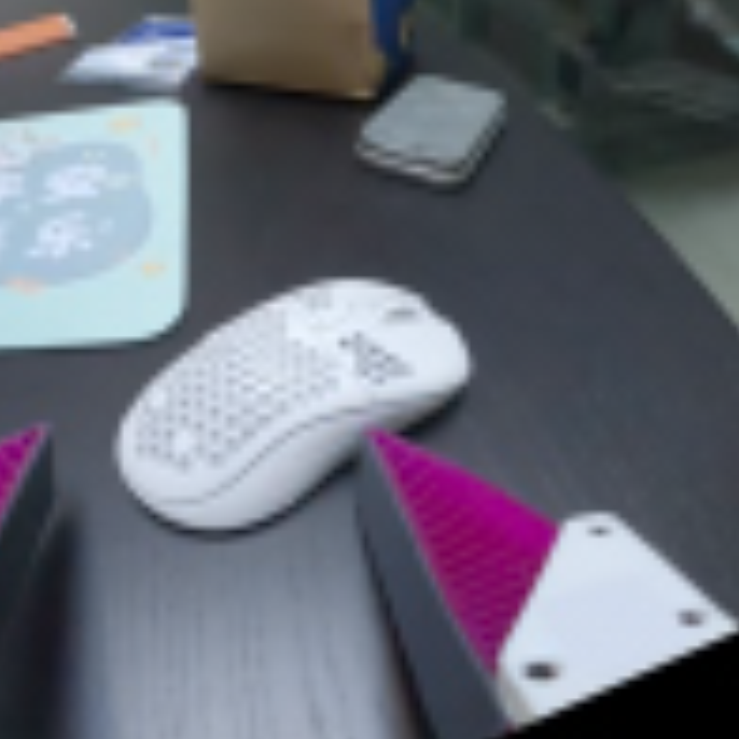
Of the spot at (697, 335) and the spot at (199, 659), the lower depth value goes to the spot at (199, 659).
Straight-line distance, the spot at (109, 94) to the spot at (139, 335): 24.3 cm.
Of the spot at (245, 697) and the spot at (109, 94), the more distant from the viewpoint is the spot at (109, 94).
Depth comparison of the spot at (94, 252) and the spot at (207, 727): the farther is the spot at (94, 252).
